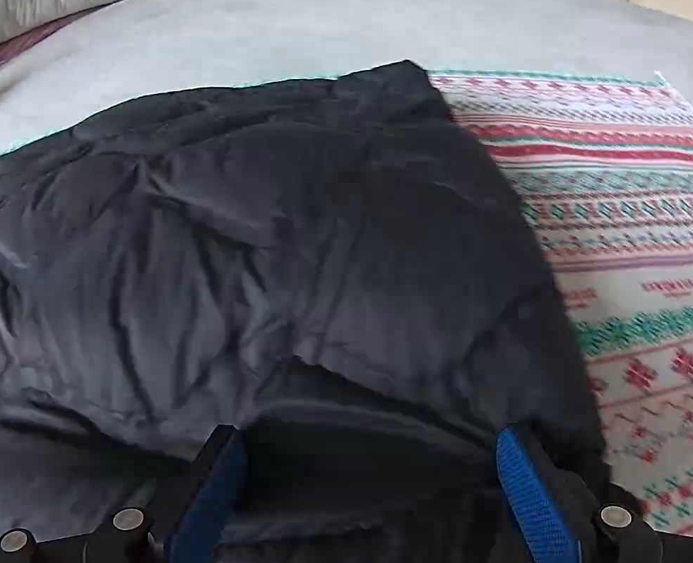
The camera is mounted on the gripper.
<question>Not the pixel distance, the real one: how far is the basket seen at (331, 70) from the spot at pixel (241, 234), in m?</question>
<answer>I don't see the basket anywhere in the frame.</answer>
